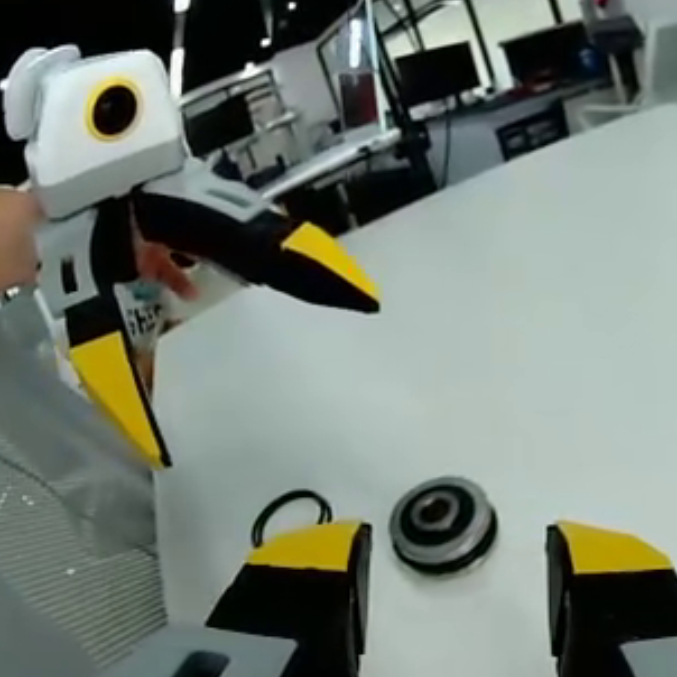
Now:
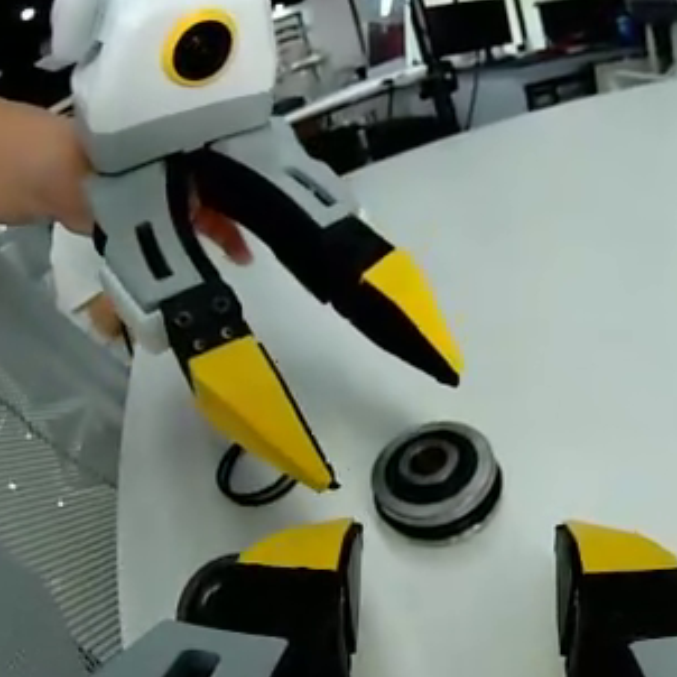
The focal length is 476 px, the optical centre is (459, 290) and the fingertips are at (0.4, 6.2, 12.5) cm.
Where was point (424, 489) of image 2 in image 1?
[432, 534]
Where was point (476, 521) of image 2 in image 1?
[477, 556]
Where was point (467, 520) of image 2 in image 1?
[469, 556]
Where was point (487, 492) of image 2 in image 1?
[485, 530]
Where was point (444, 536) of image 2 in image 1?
[451, 571]
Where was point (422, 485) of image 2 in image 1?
[430, 530]
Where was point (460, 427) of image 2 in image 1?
[459, 480]
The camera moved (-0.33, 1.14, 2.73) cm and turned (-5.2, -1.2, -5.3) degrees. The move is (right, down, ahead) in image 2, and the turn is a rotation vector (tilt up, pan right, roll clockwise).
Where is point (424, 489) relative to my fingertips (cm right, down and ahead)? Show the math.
In image 1: (432, 534)
Lens distortion: too large to triangulate
Depth ≈ 13.7 cm
Right of the camera ≈ -1.1 cm
Down from the camera ≈ 6.1 cm
Offset = (right, down, depth) − fingertips = (-1.1, 6.1, 13.7) − (0.4, 6.2, 12.5) = (-1.5, -0.1, 1.2) cm
Would the fingertips close on that exact spot? maybe
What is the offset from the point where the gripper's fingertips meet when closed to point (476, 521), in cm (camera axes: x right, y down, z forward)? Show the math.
In image 1: (477, 556)
Lens distortion: too large to triangulate
Depth ≈ 13.5 cm
Right of the camera ≈ 0.5 cm
Down from the camera ≈ 7.1 cm
Offset = (right, down, depth) − fingertips = (0.5, 7.1, 13.5) − (0.4, 6.2, 12.5) = (0.1, 0.9, 1.0) cm
Would the fingertips close on that exact spot? maybe
